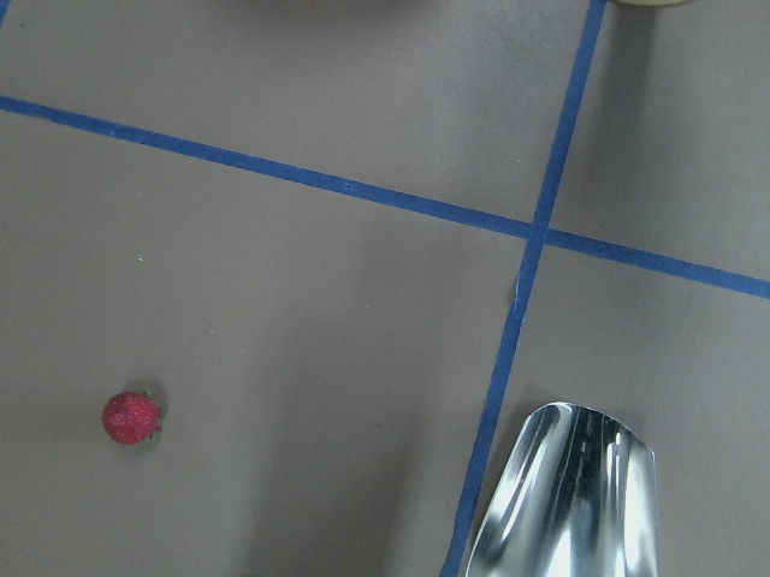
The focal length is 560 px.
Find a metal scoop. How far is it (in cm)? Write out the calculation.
Position in the image: (573, 511)
Opposite edges: (496, 489), (655, 489)
Apparent span = 655 - 496 = 159 px
Real span: about 8.8 cm
Depth = focal length * real span / apparent span = 560 * 8.8 / 159 = 31.0 cm
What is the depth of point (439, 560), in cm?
32.7
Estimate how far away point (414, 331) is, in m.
0.343
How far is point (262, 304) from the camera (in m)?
0.354
